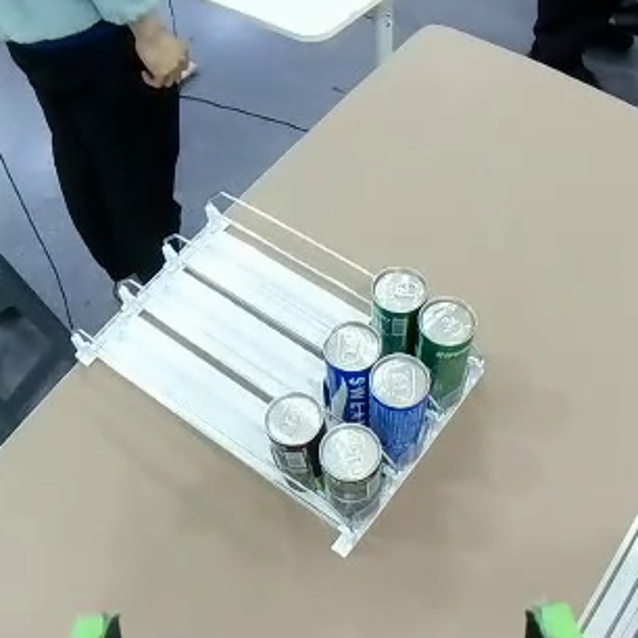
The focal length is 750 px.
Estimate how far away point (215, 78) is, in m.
2.37
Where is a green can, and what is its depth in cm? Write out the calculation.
Location: (445, 326)
Opposite edges: (418, 350), (468, 353)
Span in the image = sqrt((468 - 418)^2 + (353 - 350)^2) = 50 px
Physical span ≈ 4.5 cm
Distance from the camera = focal length * physical span / span in the image = 750 * 4.5 / 50 = 67.5 cm
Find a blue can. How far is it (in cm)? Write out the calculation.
Location: (399, 382)
Opposite edges: (369, 408), (425, 413)
Span in the image = sqrt((425 - 369)^2 + (413 - 408)^2) = 56 px
Physical span ≈ 4.8 cm
Distance from the camera = focal length * physical span / span in the image = 750 * 4.8 / 56 = 64.3 cm
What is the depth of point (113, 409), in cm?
78.8
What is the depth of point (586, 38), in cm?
205.8
